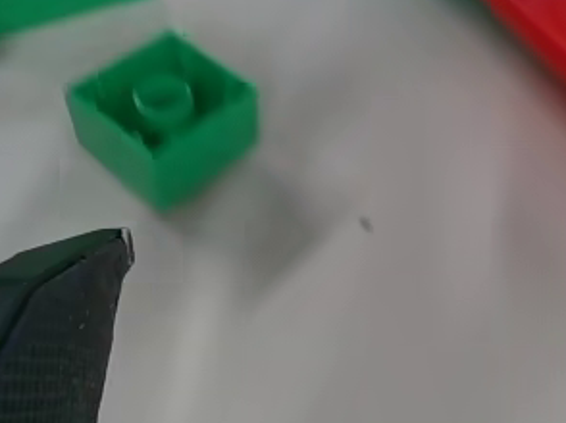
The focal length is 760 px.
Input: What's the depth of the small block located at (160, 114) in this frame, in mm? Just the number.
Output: 173
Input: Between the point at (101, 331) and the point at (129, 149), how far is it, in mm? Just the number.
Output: 81
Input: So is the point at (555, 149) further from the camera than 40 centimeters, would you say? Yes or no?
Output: No.
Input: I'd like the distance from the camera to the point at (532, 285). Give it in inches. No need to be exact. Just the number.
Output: 7
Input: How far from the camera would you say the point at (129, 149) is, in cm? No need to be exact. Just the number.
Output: 17
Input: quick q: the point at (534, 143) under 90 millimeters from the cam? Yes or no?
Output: No.
